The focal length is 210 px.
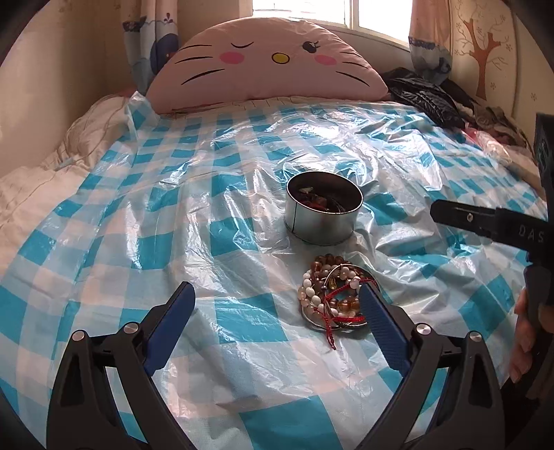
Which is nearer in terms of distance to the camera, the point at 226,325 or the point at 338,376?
the point at 338,376

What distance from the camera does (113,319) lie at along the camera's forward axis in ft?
0.498

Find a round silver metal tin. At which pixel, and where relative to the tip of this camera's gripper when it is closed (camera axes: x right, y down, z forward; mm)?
(321, 215), offset (51, -46, 99)

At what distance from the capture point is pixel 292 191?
0.932ft

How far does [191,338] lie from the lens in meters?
0.151

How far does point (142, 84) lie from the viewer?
1.990 feet

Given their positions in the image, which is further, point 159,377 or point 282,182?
point 282,182

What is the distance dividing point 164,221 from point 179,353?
188mm

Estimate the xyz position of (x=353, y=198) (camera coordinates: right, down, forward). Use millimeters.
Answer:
(105, -36, 274)

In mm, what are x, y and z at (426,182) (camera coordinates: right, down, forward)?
(278, -80, 317)

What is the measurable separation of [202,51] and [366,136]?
0.710m

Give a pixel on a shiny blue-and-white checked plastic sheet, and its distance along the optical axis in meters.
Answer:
(242, 207), 0.287 meters

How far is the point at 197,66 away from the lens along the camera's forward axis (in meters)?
0.620

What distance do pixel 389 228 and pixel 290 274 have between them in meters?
0.154

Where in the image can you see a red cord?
[329,329]

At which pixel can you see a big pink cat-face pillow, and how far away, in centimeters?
(270, 62), 67.4 centimeters

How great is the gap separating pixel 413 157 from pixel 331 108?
42.3cm

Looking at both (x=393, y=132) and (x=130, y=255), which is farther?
(x=393, y=132)

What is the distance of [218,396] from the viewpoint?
10.7 centimetres

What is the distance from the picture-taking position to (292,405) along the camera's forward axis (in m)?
0.098

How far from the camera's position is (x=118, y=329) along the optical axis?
0.146 m
